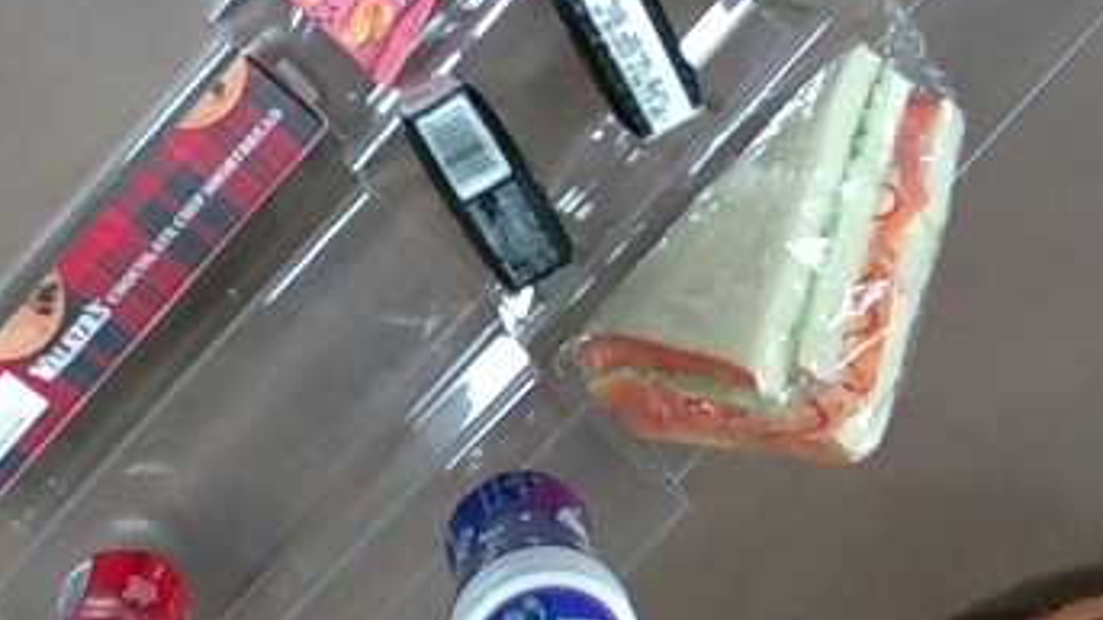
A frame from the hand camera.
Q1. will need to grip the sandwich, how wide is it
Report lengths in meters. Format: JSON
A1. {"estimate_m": 0.078}

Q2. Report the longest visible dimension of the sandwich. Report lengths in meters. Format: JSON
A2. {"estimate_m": 0.142}

